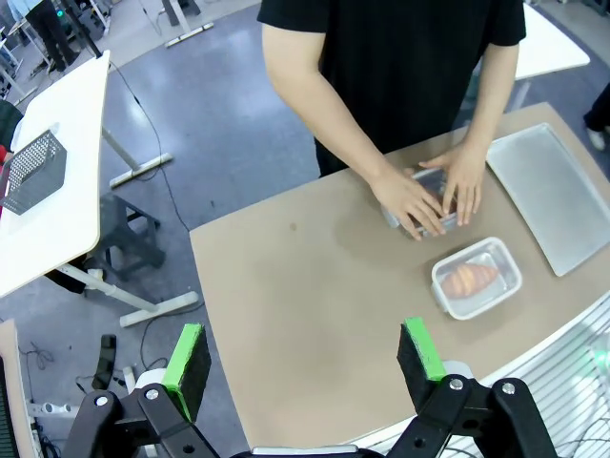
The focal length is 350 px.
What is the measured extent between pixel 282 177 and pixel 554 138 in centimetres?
143.0

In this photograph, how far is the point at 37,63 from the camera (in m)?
3.685

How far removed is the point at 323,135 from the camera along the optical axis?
66.7cm

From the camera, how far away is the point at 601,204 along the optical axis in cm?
72.1

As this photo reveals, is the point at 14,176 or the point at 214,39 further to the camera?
the point at 214,39

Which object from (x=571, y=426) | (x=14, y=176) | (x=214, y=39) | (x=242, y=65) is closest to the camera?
(x=571, y=426)

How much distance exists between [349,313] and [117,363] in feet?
5.114

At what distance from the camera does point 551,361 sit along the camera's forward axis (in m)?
0.613

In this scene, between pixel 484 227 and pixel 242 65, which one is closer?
pixel 484 227

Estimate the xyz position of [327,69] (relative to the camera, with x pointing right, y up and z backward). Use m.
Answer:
(0.050, 0.367, -0.710)

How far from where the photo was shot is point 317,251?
2.601 feet

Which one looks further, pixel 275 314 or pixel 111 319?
pixel 111 319

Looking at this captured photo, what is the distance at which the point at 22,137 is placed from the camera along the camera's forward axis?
4.096 ft

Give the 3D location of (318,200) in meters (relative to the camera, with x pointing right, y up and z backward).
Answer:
(0.035, 0.082, -0.850)

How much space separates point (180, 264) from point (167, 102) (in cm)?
140.0

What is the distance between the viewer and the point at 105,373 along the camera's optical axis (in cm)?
157.0

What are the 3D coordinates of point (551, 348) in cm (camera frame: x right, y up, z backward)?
(57.0, -26.5, -62.4)

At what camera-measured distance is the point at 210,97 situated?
7.746 feet

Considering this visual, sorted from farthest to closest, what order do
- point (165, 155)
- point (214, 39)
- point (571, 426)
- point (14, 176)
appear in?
1. point (214, 39)
2. point (165, 155)
3. point (14, 176)
4. point (571, 426)

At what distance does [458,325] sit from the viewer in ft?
2.230

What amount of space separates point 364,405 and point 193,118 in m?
2.218

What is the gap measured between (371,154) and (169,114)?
2.174 metres

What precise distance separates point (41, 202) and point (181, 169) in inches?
44.42
